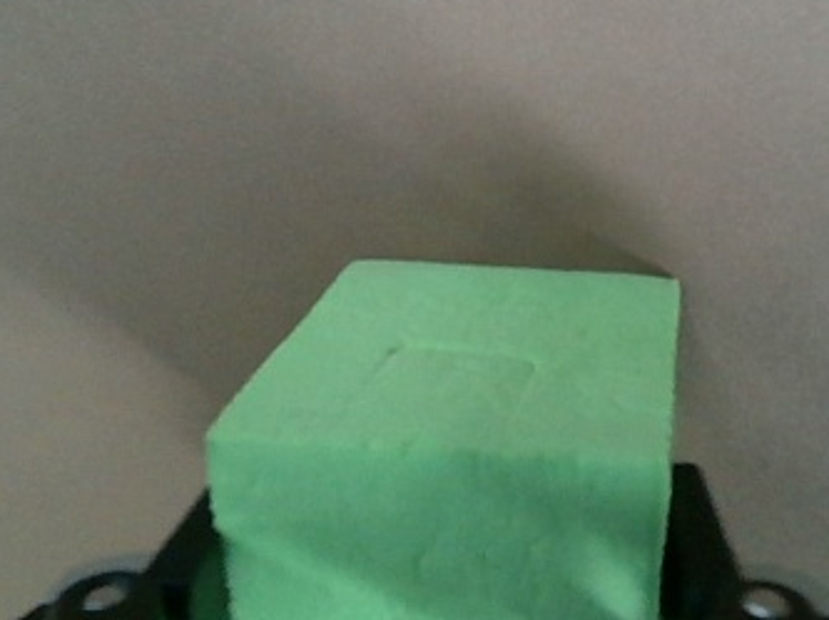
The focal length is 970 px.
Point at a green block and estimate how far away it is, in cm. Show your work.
Position in the image: (441, 471)
Endpoints: (211, 504), (664, 527)
Size in the image = √((664 − 211)² + (527 − 504)²) = 454 px
Physical size ≈ 5.8 cm
Distance from the camera = focal length × physical size / size in the image = 970 × 5.8 / 454 = 12.4 cm
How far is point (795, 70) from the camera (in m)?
0.16
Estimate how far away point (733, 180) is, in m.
0.17
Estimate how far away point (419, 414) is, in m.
0.13
